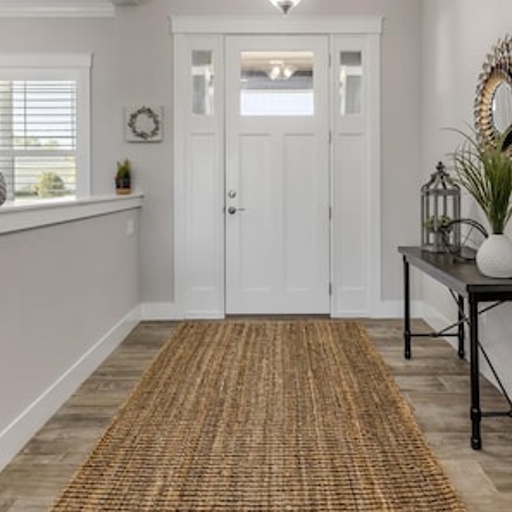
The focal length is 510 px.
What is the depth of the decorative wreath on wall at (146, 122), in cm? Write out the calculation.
Endpoints: (124, 124), (162, 124)
Actual size ≈ 31.8 cm
Size in the image = 162 − 124 = 38 px
Depth = focal length × actual size ÷ size in the image = 510 × 31.8 ÷ 38 = 426.8 cm
